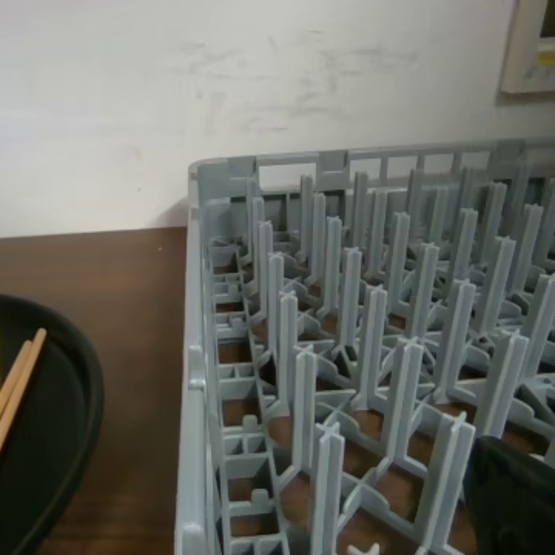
Query: What's the approach-axis offset to the black tray at (50, 444) from the fingertips? Reply in plain English.
Result: I'd say 17.4 cm.
Query: Is the black tray at (50, 444) positioned to the left or right of the gripper in this frame? Reply in plain English.
Result: I'm going with left.
